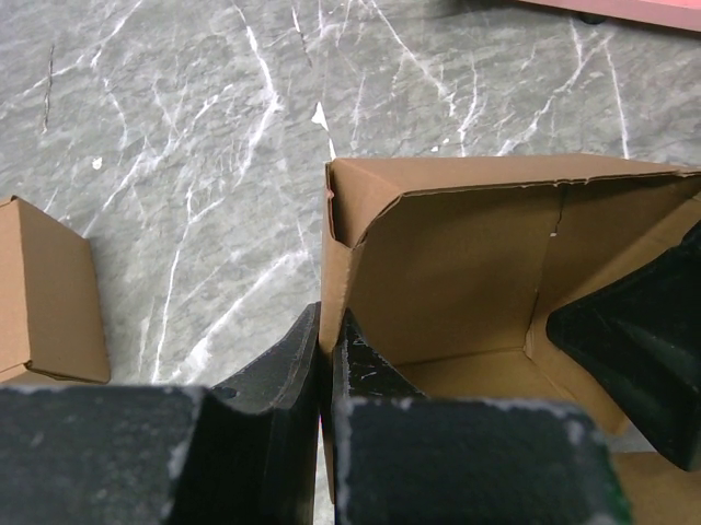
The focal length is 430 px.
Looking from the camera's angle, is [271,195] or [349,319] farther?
[271,195]

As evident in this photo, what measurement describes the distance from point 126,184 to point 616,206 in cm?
31.5

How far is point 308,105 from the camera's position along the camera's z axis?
328 millimetres

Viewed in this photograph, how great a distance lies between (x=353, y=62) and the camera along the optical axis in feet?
1.114

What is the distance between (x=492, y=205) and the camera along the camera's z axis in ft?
0.555

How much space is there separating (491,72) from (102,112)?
31.4cm

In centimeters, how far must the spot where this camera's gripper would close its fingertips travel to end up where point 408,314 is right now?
4.9

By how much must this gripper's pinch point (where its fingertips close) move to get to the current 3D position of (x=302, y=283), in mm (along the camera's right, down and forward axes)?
(-23, -6, 124)

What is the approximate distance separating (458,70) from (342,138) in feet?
0.343

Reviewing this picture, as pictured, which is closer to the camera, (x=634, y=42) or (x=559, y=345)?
(x=559, y=345)

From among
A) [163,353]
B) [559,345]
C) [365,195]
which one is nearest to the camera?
[365,195]

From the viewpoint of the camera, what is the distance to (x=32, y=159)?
0.342 metres

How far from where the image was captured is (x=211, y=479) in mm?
36

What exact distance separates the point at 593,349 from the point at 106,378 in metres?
0.263

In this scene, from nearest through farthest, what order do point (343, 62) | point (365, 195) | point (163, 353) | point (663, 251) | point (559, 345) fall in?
point (365, 195) → point (663, 251) → point (559, 345) → point (163, 353) → point (343, 62)

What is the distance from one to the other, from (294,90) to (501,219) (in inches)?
8.97

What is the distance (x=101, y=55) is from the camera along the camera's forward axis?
38.0 centimetres

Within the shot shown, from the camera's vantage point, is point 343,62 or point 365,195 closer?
point 365,195

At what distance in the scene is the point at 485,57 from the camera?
32.6cm

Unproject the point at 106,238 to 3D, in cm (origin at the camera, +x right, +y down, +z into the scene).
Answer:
(-17.3, -1.9, 30.4)

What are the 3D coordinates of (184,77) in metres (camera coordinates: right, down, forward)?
(-0.138, -0.158, 0.356)

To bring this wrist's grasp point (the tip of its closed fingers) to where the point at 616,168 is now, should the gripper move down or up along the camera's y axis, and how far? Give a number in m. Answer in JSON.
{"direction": "up", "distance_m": 0.048}

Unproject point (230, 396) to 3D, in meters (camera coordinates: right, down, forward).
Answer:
(-0.020, 0.022, 0.071)

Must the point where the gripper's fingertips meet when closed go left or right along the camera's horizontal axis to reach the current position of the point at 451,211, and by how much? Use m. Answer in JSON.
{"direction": "right", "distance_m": 0.046}

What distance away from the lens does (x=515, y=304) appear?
7.73 inches

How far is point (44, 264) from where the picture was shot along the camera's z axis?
0.810 ft

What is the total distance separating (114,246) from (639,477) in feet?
1.055
